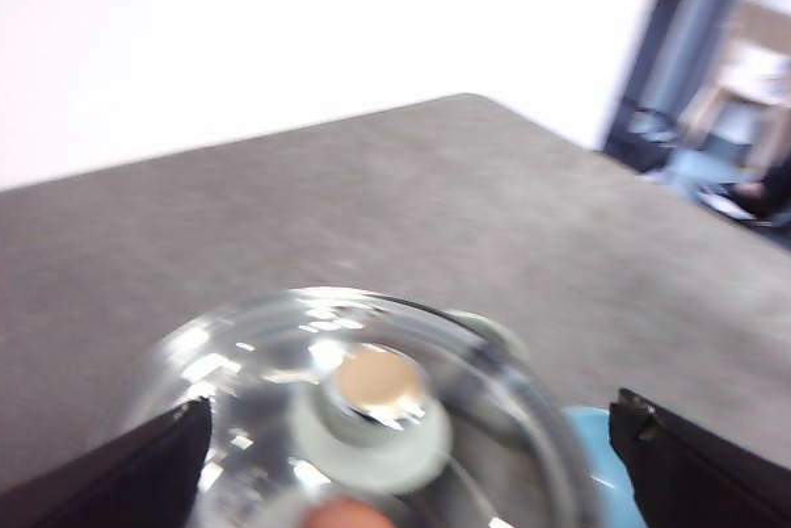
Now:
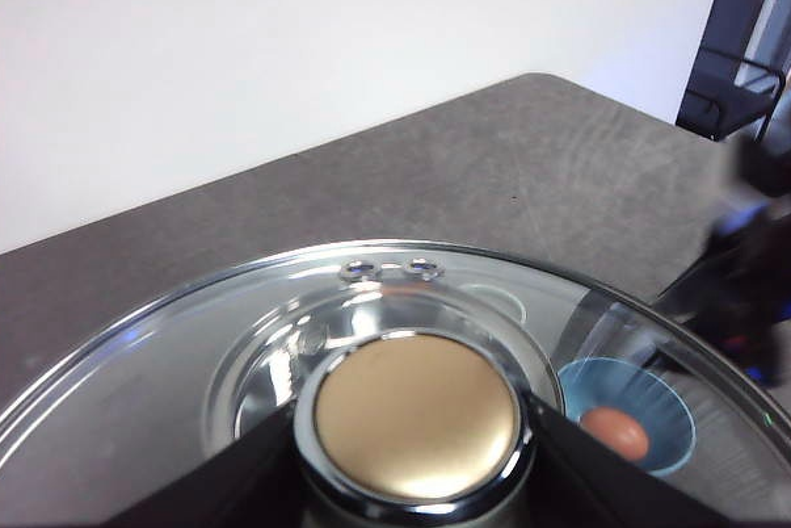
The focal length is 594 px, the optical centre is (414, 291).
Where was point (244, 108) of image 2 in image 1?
[154, 84]
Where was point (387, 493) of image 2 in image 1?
moved
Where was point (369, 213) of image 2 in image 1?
[300, 223]
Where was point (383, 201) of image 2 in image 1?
[317, 211]
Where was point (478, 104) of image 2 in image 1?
[417, 117]
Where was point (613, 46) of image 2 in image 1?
[546, 78]
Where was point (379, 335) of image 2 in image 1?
moved
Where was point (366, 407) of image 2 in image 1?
moved
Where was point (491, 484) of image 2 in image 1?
moved
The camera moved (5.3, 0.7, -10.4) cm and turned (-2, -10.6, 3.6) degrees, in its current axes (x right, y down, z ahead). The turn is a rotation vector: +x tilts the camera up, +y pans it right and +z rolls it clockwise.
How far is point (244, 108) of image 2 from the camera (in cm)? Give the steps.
In image 1: (154, 84)
Lens distortion: small
Without the rotation = (154, 84) rotated by (2, 10.6, -3.6) degrees = (262, 87)
Parallax in y = 87 - 108 = -21 px
Pixels from centre = 87 - 291 = -204 px
Depth = (focal length * move down - pixels from centre * move ahead) / parallax = (594 * 0.7 - (-204) * (-10.4)) / (-21) = (415.8 - 2121.6) / (-21) = -1705.8 / (-21) = 81.2 cm
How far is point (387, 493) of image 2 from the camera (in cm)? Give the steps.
In image 1: it moved, so can't triangulate
Estimated depth ~ 8.9 cm
